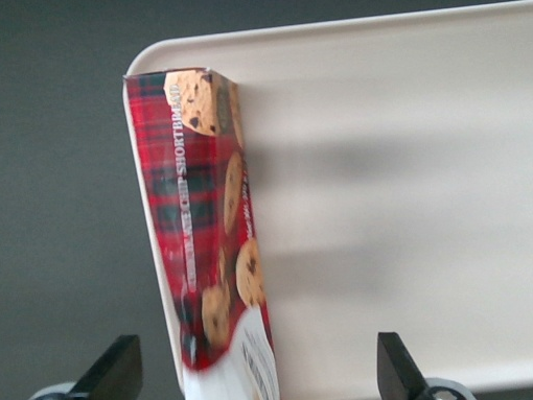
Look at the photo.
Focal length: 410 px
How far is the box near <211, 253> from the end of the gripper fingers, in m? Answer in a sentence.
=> The box near <211, 253> lies roughly 0.053 m from the fingertips.
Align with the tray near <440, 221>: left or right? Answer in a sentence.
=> To line up with the tray near <440, 221>, the gripper must shift right.
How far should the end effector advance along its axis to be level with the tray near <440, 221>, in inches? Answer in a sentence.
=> Only counting the approach direction, the tray near <440, 221> is forward of the fingertip plane by 5.1 in.
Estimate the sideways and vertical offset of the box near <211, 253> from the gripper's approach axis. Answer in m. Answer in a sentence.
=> The in-plane displacement from the gripper axis to the box near <211, 253> amounts to 0.024 m left and 0.023 m up.
